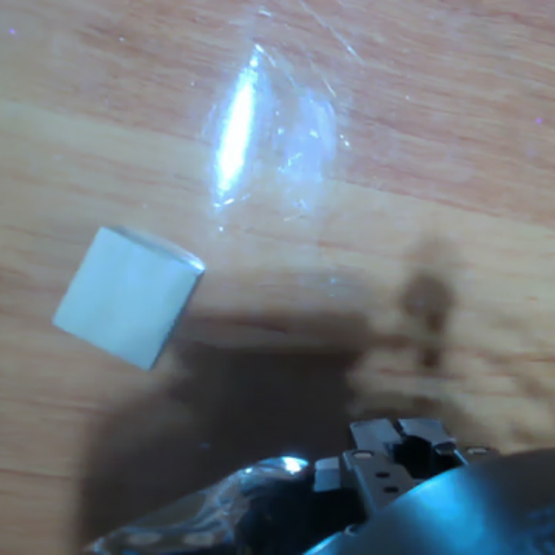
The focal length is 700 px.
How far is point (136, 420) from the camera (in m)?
0.366
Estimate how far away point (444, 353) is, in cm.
37.2
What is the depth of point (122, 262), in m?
0.309
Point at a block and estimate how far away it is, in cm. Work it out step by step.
Location: (136, 278)
Endpoints: (79, 268), (177, 317)
Size in pixels = √((177 − 79)² + (317 − 268)²) = 110 px
True size ≈ 4.8 cm
Depth = focal length × true size / size in pixels = 700 × 4.8 / 110 = 30.5 cm
